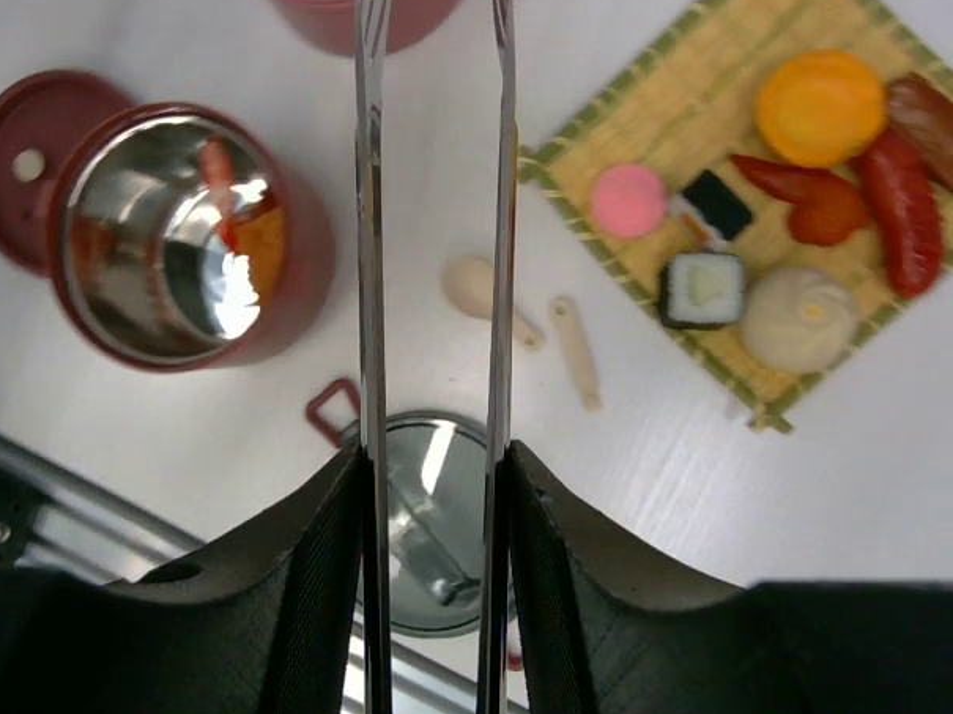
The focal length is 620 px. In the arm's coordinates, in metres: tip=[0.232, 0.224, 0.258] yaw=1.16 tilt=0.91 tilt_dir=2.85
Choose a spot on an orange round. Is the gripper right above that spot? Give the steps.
Orange round: at (821, 104)
Where the gripper would land: (497, 404)
Error right in the image ≈ 0.179 m
Error up in the image ≈ 0.167 m
Image right, in the arm's axes = (cos(yaw), sin(yaw)) = (cos(1.16), sin(1.16)) = (0.399, 0.917)
Image up, in the arm's axes = (-sin(yaw), cos(yaw)) = (-0.917, 0.399)
Move = error right × image right + error up × image up = 0.179 × (0.399, 0.917) + 0.167 × (-0.917, 0.399) = (-0.082, 0.231) m
New position = tip + move = (0.232, 0.224) + (-0.082, 0.231) = (0.150, 0.455) m
Distance to move = √((-0.082)² + 0.231²) = 0.245 m
Lined up (within 0.02 m)? 0.245 ≥ 0.02, so no
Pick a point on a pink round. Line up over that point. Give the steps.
Pink round: at (629, 191)
Where the gripper would land: (497, 404)
Error right in the image ≈ 0.079 m
Error up in the image ≈ 0.127 m
Image right, in the arm's axes = (cos(yaw), sin(yaw)) = (cos(1.16), sin(1.16)) = (0.399, 0.917)
Image up, in the arm's axes = (-sin(yaw), cos(yaw)) = (-0.917, 0.399)
Move = error right × image right + error up × image up = 0.079 × (0.399, 0.917) + 0.127 × (-0.917, 0.399) = (-0.085, 0.123) m
New position = tip + move = (0.232, 0.224) + (-0.085, 0.123) = (0.147, 0.347) m
Distance to move = √((-0.085)² + 0.123²) = 0.150 m
Already lined up (within 0.02 m)? 0.150 ≥ 0.02, so no
